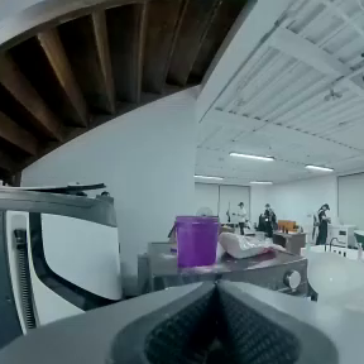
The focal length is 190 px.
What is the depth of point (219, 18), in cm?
122.5
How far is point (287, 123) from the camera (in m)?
3.168
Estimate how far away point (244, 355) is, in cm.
7.6
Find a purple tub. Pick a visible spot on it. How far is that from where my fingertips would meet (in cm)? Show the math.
Where the fingertips would meet: pixel (223, 278), depth ≈ 11.0 cm
Purple tub: pixel (197, 241), depth ≈ 61.8 cm
Forward = object depth - fingertip depth = 61.8 - 11.0 = 50.8 cm
Right of the fingertips ≈ -5.1 cm
Down from the fingertips ≈ 11.9 cm
Total distance = √(forward² + right² + down²) = √(50.8² + (-5.1)² + 11.9²) = 52.4 cm
